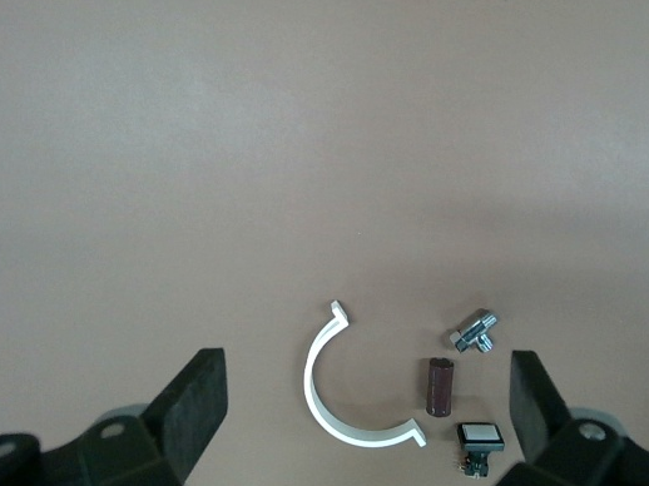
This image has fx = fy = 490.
Can you see if the metal fitting at column 471, row 333 is left of the fingertips? Answer in JSON. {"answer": false}
What forward distance along the gripper's pointing direction separates the fingertips from the metal fitting at column 471, row 333? Report lengths in centimetres. Answer in JSON. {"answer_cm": 39.1}
